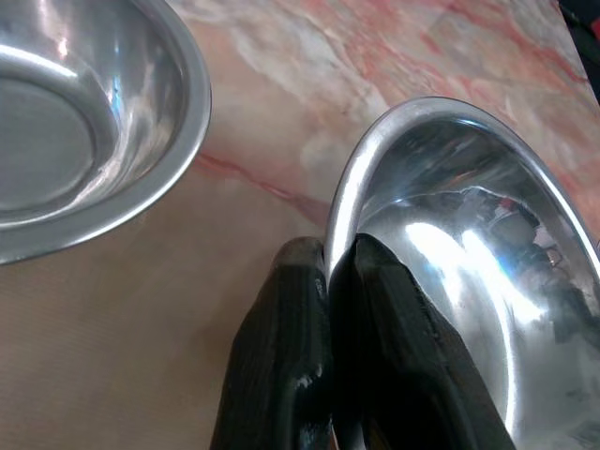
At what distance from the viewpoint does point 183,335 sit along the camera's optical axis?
0.119m

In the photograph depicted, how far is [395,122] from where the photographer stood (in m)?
0.111

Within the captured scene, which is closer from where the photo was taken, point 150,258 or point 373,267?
point 373,267

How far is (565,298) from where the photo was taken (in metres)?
0.170

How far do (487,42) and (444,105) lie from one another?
31.4cm

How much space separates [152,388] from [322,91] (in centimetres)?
16.8

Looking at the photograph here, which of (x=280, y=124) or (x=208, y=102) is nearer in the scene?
(x=208, y=102)

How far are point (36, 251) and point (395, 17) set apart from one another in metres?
0.312

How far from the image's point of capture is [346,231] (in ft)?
0.292

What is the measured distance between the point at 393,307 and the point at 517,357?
0.145 metres

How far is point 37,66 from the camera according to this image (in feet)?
0.418

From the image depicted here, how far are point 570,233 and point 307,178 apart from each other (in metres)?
0.118

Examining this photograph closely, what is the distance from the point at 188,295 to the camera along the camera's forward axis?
0.126m

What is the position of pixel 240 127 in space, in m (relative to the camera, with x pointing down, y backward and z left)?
(-0.046, -0.171, 0.028)

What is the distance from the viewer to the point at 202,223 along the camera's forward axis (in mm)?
140

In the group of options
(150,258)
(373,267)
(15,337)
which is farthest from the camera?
(150,258)

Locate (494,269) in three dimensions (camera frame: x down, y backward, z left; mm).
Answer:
(19, -179, -91)

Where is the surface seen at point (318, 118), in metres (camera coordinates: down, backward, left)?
(-0.057, -0.197, -0.008)

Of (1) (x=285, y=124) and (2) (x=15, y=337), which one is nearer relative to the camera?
(2) (x=15, y=337)

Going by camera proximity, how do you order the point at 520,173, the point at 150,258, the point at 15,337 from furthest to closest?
the point at 520,173 → the point at 150,258 → the point at 15,337

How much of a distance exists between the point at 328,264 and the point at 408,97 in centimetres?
20.2

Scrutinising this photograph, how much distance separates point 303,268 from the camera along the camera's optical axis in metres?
0.073

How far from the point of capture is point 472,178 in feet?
0.535
